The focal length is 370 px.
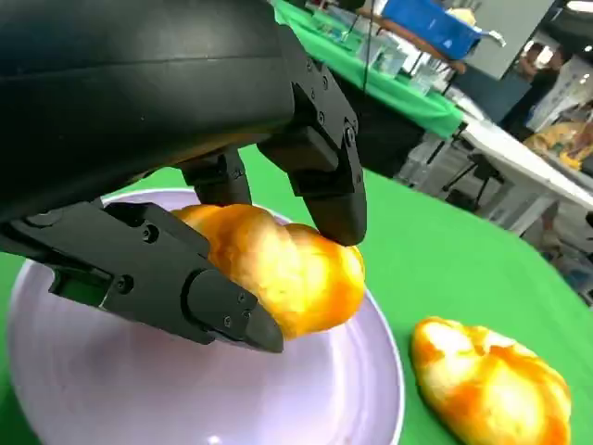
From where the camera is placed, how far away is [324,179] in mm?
137

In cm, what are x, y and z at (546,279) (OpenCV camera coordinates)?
(34.3, 7.8, 50.6)

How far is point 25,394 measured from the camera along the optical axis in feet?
0.385

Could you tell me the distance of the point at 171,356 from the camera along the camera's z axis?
176 mm

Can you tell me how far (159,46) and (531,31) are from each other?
1.260m

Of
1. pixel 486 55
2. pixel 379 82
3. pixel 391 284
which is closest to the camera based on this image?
pixel 391 284

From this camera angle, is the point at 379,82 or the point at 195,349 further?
the point at 379,82

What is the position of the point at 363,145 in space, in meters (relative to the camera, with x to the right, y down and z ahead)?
(0.152, -0.193, 0.893)

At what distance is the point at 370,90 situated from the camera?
2.666 ft

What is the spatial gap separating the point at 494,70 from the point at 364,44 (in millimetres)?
530

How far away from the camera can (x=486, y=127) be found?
1287mm

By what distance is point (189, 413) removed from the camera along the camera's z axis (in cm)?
15.8

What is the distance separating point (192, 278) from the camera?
95 millimetres

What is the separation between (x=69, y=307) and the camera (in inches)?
6.56

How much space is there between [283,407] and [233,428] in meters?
0.028

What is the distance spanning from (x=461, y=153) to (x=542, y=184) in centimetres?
258.5

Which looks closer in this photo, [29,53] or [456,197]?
[29,53]
